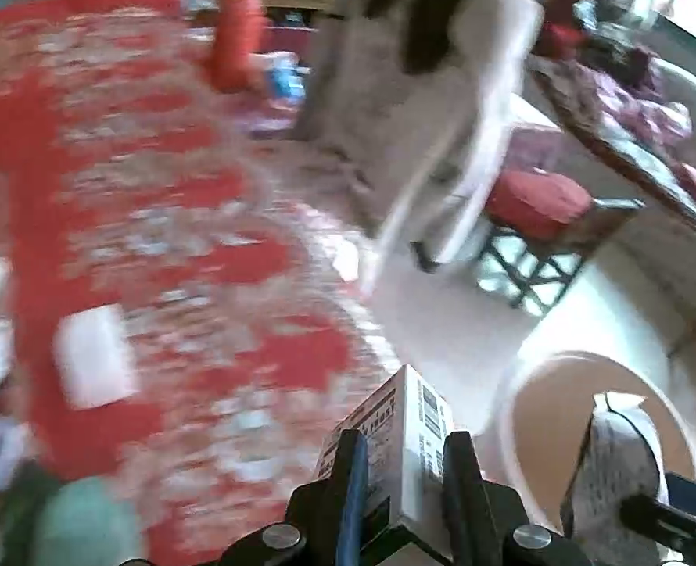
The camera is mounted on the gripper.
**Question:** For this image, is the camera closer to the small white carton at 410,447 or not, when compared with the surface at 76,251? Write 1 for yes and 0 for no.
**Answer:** 1

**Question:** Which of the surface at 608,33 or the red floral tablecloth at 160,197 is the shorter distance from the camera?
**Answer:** the red floral tablecloth at 160,197

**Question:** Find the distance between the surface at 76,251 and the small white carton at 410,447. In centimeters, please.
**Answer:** approx. 35.5 centimeters

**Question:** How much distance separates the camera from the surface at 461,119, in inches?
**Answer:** approx. 27.4 inches

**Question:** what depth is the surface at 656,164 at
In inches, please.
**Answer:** approx. 78.8 inches

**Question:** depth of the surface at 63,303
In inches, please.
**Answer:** approx. 12.6 inches

